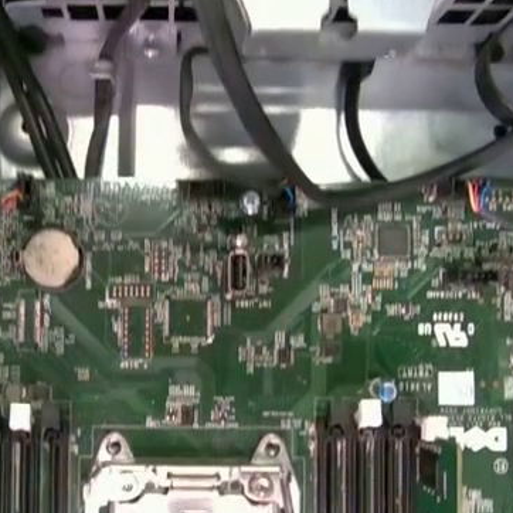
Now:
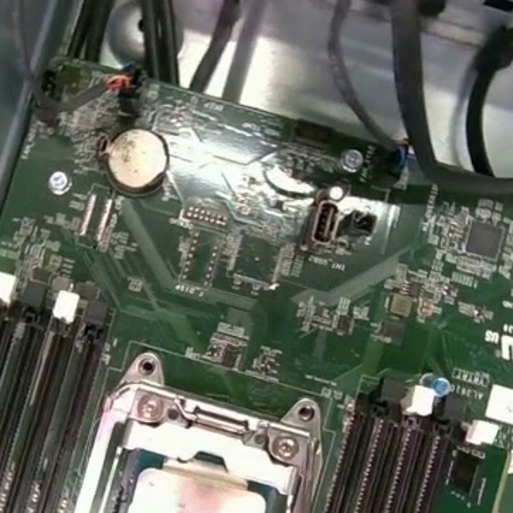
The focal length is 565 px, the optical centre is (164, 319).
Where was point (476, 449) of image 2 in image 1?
[433, 445]
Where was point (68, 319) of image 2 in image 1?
[26, 428]
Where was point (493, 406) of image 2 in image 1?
[444, 392]
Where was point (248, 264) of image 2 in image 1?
[181, 325]
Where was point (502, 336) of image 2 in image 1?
[434, 325]
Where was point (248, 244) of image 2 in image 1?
[176, 307]
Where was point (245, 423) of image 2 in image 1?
[217, 475]
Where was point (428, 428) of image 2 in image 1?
[386, 434]
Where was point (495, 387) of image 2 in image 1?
[440, 375]
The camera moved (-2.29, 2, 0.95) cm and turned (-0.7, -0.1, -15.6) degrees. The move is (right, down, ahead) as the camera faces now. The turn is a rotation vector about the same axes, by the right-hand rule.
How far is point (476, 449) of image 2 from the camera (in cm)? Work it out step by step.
In image 1: (433, 445)
Lens distortion: small
Without the rotation = (433, 445) rotated by (0.7, 0.1, 15.6) degrees = (391, 506)
Shift in x = 391 - 476 = -85 px
Pixels from centre = 391 - 164 = 227 px
Depth = (focal length × move right - pixels from centre × move ahead) / shift = (565 × (-2.29) - 227 × 0.95) / (-85) = (-1293.85 - 215.65) / (-85) = -1509.5 / (-85) = 17.8 cm
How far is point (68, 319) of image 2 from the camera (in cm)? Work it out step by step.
In image 1: (26, 428)
Lens distortion: small
Without the rotation = (26, 428) rotated by (0.7, 0.1, 15.6) degrees = (4, 380)
Shift in x = 4 - 68 = -64 px
Pixels from centre = 4 - 164 = -160 px
Depth = (focal length × move right - pixels from centre × move ahead) / shift = (565 × (-2.29) - (-160) × 0.95) / (-64) = (-1293.85 - (-152)) / (-64) = -1141.85 / (-64) = 17.8 cm
